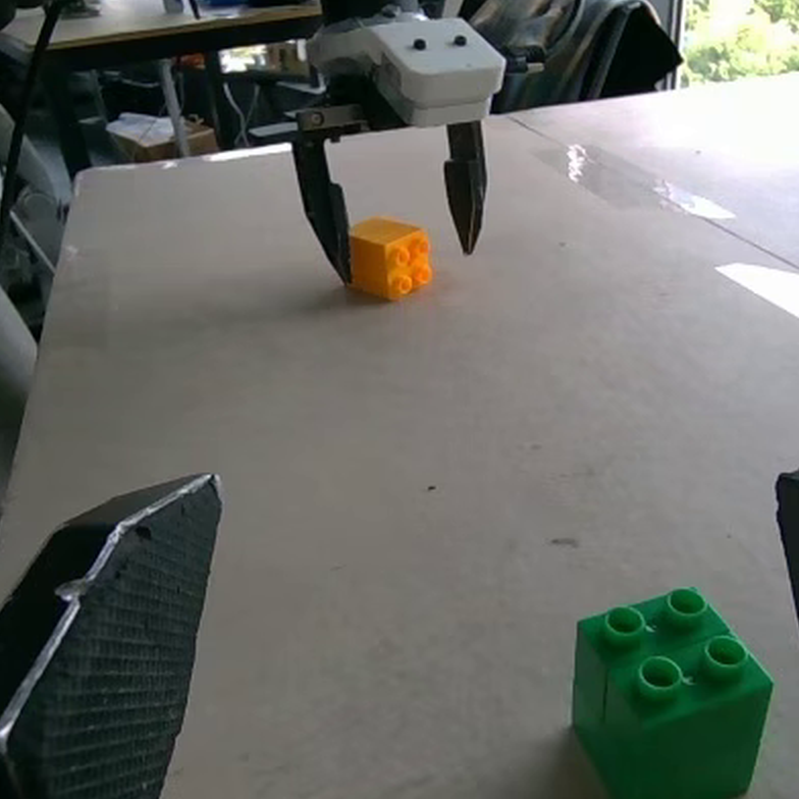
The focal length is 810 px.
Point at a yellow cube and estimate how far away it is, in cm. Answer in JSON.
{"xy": [394, 257], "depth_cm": 40.9}
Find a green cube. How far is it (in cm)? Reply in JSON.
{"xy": [669, 702], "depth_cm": 16.3}
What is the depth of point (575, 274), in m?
0.438
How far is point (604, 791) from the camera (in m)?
0.187
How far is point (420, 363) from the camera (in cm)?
36.3
